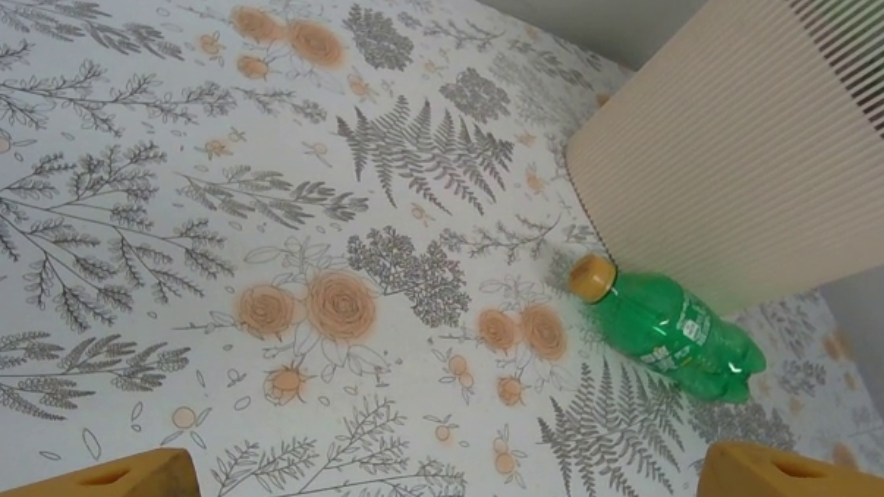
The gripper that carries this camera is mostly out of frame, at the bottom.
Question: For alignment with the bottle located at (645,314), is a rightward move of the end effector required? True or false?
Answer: True

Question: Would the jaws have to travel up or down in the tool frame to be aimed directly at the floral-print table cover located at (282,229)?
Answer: For pointing at the floral-print table cover located at (282,229), the required vertical shift in the gripper's own frame is down.

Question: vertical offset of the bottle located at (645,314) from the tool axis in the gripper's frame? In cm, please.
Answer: The gripper's vertical error to the bottle located at (645,314), expressed in its own frame, is 12.5 centimetres down.

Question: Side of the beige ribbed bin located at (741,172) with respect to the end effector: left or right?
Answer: That's right.

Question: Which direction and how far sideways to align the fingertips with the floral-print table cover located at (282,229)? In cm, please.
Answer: For the floral-print table cover located at (282,229): 8.9 centimetres left.

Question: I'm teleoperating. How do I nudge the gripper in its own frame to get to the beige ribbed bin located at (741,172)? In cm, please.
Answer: Using the gripper's own axes, the move from the fingertips to the beige ribbed bin located at (741,172) is 19.3 centimetres right, 3.6 centimetres down and 29.4 centimetres forward.

